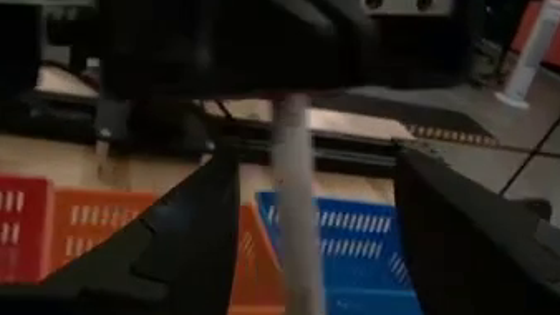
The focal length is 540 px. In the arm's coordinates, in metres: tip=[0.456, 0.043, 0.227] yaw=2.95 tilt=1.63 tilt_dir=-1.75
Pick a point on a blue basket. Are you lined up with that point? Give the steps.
Blue basket: at (375, 309)
Going straight down, the gripper lands at: (315, 172)
Gap right in the image ≈ 0.120 m
Gap up in the image ≈ 0.208 m (measured parallel to the ground, though from here the point appears below the landing spot)
Image right, in the arm's axes = (cos(yaw), sin(yaw)) = (cos(2.95), sin(2.95)) = (-0.982, 0.190)
Image up, in the arm's axes = (-sin(yaw), cos(yaw)) = (-0.190, -0.982)
Move = gap right × image right + gap up × image up = 0.120 × (-0.982, 0.190) + 0.208 × (-0.190, -0.982) = (-0.157, -0.181) m
Target = tip + move = (0.456, 0.043) + (-0.157, -0.181) = (0.299, -0.138) m
Distance to move = √((-0.157)² + (-0.181)²) = 0.240 m
Lined up (within 0.02 m)? 0.240 ≥ 0.02, so no
